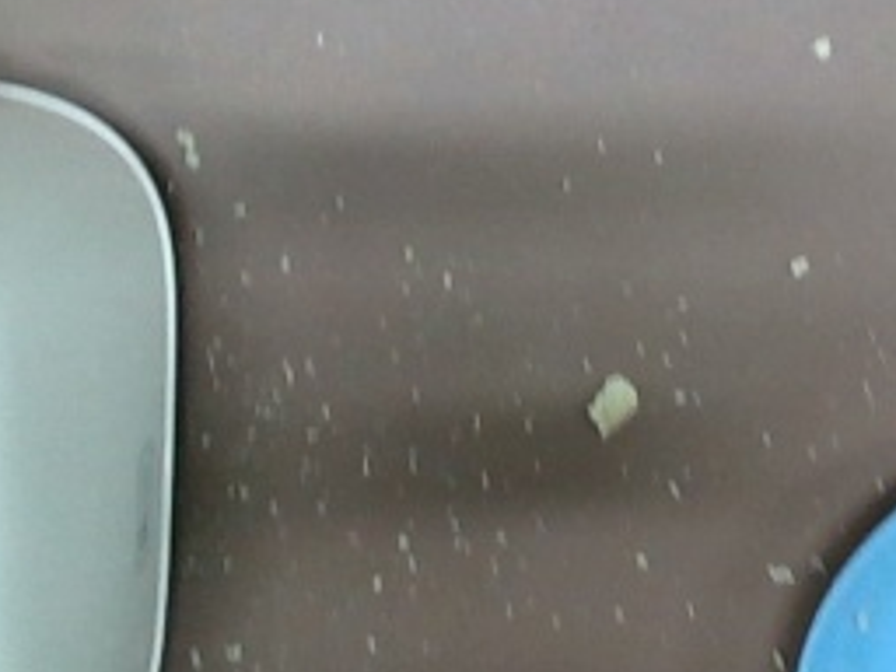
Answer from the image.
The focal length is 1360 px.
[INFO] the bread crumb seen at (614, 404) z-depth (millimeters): 444
